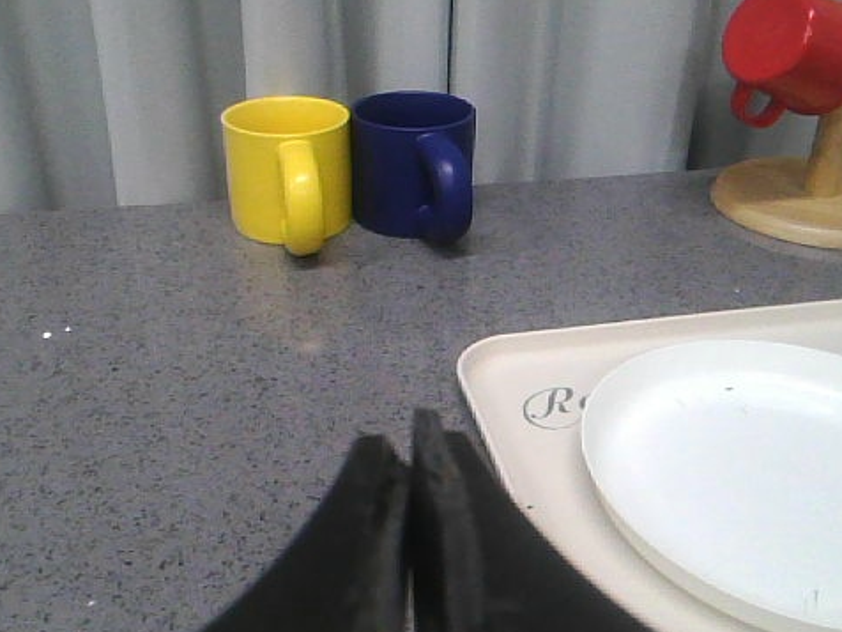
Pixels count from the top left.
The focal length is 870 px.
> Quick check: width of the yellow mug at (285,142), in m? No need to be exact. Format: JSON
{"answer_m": 0.08}
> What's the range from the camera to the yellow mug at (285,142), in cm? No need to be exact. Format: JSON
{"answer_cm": 56}
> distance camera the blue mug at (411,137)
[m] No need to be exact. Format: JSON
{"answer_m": 0.57}
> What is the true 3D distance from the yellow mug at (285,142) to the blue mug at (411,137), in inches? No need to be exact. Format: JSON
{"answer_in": 3}
